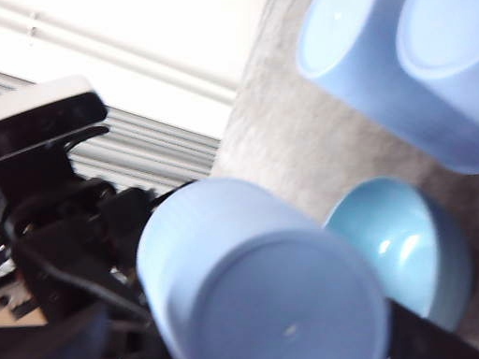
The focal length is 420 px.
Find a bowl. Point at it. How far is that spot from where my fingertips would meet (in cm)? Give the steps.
Where the fingertips would meet: pixel (246, 313), depth ≈ 12.3 cm
Bowl: pixel (415, 247), depth ≈ 29.7 cm
Forward = object depth - fingertip depth = 29.7 - 12.3 = 17.4 cm
Right of the fingertips ≈ 12.0 cm
Down from the fingertips ≈ -0.5 cm
Distance = √(forward² + right² + down²) = √(17.4² + 12.0² + (-0.5)²) = 21.1 cm
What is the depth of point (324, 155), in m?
0.458
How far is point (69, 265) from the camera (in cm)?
20.0
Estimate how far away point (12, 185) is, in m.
0.228
